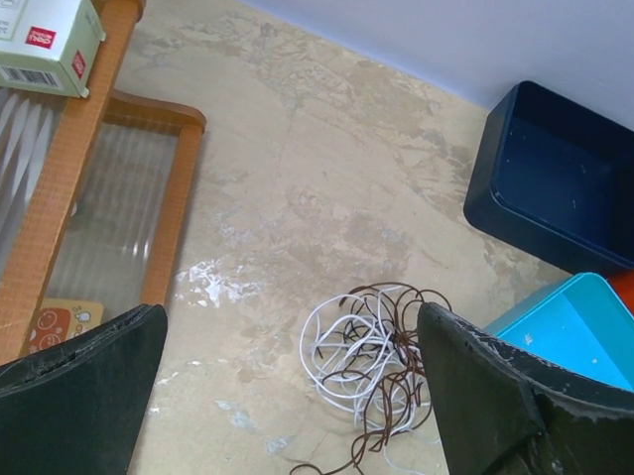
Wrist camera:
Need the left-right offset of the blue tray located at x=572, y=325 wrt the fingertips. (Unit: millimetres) 289 right
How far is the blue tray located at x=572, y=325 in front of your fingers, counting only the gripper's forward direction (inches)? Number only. 6.2
